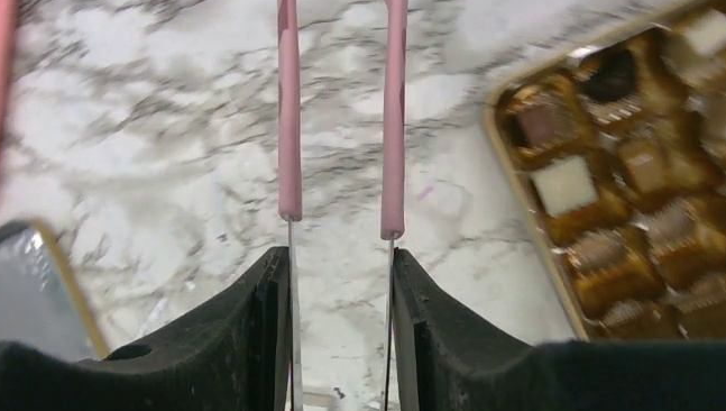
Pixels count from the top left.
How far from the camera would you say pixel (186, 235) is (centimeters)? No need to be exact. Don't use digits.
Thirty-five centimetres.

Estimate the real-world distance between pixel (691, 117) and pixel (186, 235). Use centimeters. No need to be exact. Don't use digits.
Thirty-two centimetres.

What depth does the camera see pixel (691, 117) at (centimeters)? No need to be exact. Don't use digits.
Twenty-four centimetres.

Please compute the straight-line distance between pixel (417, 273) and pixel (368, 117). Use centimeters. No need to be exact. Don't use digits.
Twenty-one centimetres.

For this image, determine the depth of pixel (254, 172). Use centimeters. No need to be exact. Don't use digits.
Thirty-three centimetres.

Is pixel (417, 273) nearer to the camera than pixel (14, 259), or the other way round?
Pixel (417, 273).

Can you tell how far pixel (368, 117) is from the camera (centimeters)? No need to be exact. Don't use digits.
Thirty-one centimetres.

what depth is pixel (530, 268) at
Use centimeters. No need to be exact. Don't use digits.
Thirty-one centimetres.

